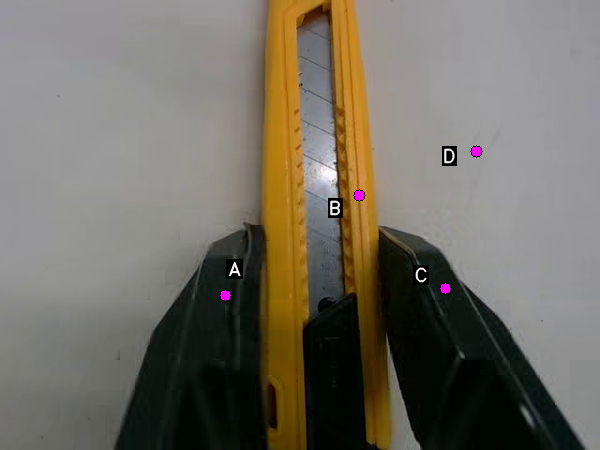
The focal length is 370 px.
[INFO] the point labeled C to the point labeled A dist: 3.9 cm
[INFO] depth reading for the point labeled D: 10.4 cm
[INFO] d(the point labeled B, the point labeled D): 3.9 cm
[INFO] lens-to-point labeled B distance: 9.4 cm
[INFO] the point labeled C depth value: 6.5 cm
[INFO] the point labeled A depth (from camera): 6.4 cm
